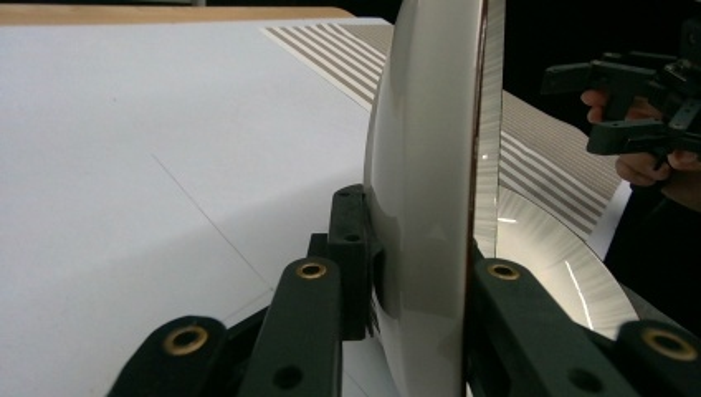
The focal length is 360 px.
depth to the spot at pixel <604, 83> (inches) ... 11.6
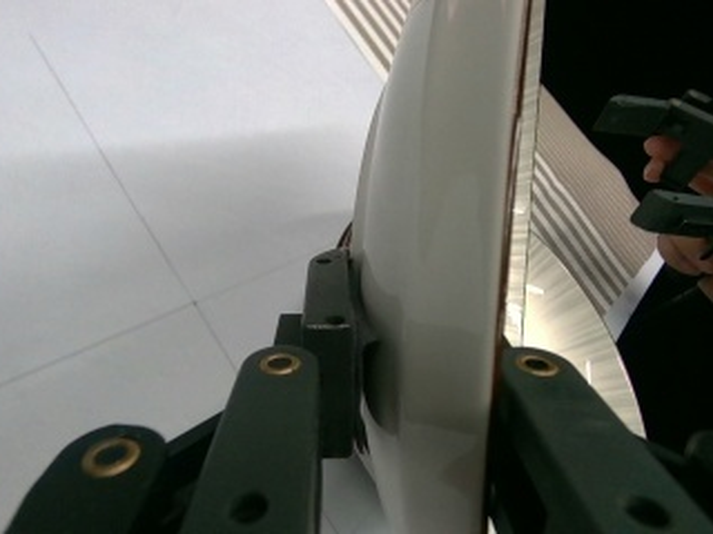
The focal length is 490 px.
depth to the spot at pixel <575, 243> (inches) ... 15.6
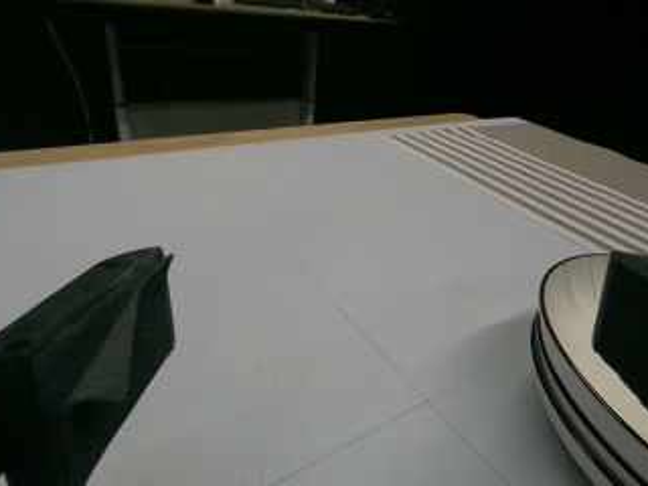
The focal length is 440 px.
depth to the spot at pixel <355, 57> (inches) ... 74.2
